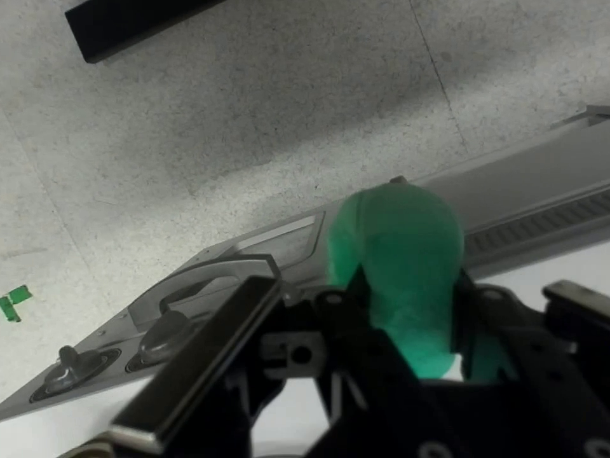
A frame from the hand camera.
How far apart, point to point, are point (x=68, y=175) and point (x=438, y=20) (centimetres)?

59.9 cm

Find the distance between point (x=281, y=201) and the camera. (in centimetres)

69.4 cm

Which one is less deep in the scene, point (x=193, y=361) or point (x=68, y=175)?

point (x=193, y=361)

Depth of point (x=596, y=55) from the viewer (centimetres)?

54.6 cm

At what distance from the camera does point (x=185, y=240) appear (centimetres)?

74.6 cm

